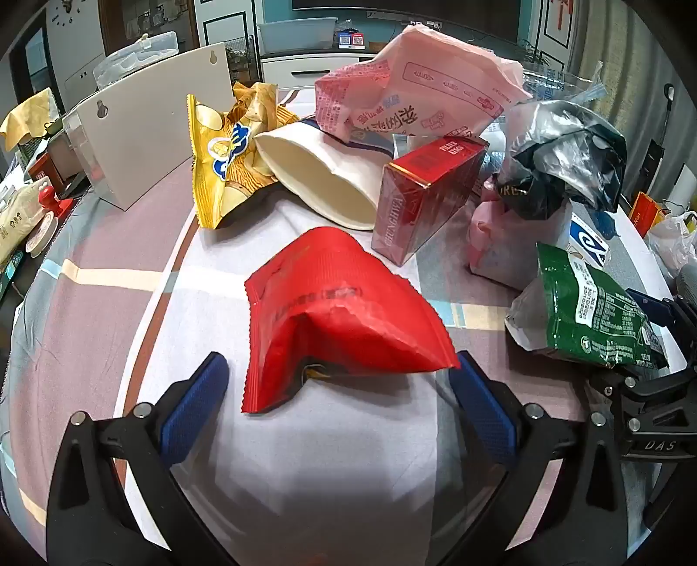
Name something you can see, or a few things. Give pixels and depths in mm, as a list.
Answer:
- tablecloth (109, 304): 145 mm
- yellow chip bag (227, 165): 153 mm
- red pouch (340, 322): 81 mm
- red carton (427, 196): 114 mm

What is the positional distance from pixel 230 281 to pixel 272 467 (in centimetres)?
10.9

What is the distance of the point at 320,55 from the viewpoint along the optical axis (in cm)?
121.2

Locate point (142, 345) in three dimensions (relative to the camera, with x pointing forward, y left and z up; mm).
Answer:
(124, 117, -39)

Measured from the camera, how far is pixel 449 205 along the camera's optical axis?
6.04 inches

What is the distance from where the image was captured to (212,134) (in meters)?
0.17

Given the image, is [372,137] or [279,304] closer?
[279,304]

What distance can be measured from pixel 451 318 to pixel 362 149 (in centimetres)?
12.0

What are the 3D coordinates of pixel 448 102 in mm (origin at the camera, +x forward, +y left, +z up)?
(116, -61, 99)

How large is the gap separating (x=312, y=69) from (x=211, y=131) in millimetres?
1658

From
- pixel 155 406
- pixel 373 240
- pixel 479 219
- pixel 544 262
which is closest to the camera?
pixel 155 406

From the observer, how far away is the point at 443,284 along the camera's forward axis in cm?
15.6

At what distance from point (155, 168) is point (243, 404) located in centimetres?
25.1

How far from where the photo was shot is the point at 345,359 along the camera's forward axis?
0.09 meters

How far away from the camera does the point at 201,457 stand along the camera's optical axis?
91 millimetres

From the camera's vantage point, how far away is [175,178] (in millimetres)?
232

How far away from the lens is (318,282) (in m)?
0.09
